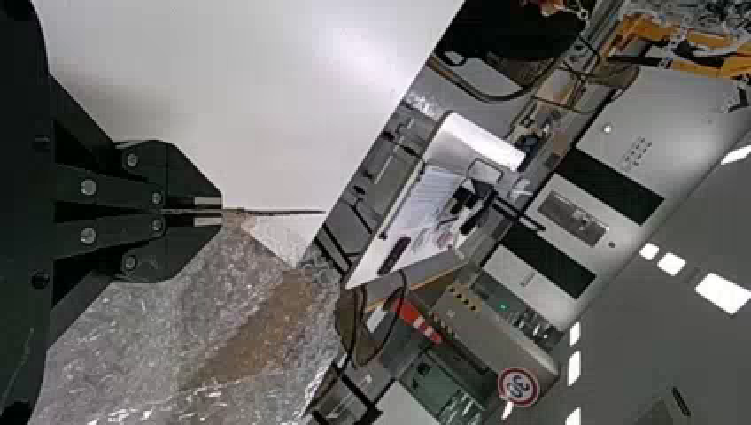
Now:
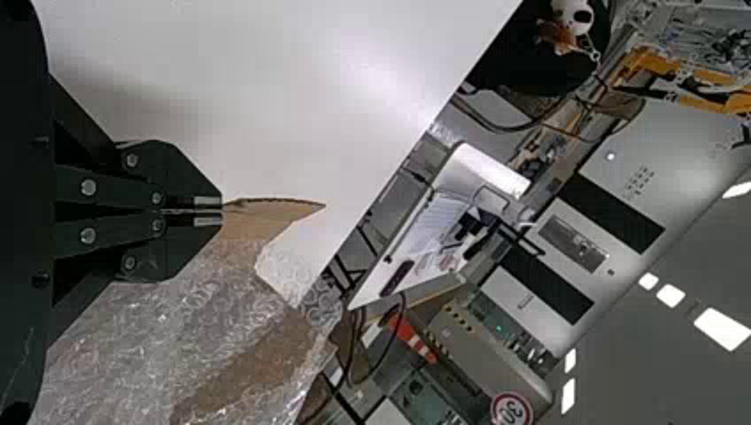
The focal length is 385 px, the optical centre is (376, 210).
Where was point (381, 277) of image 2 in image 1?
[378, 254]
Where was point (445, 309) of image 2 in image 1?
[449, 289]
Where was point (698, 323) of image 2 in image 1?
[699, 289]
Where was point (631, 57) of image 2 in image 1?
[624, 25]
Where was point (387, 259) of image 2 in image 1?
[381, 236]
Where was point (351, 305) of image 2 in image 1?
[349, 284]
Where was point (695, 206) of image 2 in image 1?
[694, 174]
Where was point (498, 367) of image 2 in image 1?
[504, 344]
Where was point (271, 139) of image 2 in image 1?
[239, 97]
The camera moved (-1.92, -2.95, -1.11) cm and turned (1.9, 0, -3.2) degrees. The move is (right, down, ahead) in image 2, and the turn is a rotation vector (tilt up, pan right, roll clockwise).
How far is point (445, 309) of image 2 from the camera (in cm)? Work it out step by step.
Same point in image 1: (449, 289)
Lens distortion: small
With the camera's turn undone = (449, 289) rotated by (-1.9, 0, 3.2) degrees = (445, 306)
Shift in y = 306 − 309 = -3 px, too small to triangulate
Depth ≈ 798.5 cm
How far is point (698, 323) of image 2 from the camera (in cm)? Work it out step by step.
Same point in image 1: (699, 289)
Lens distortion: small
With the camera's turn undone = (699, 289) rotated by (-1.9, 0, 3.2) degrees = (696, 321)
Shift in x = 696 − 698 = -2 px, too small to triangulate
Depth ≈ 427.5 cm
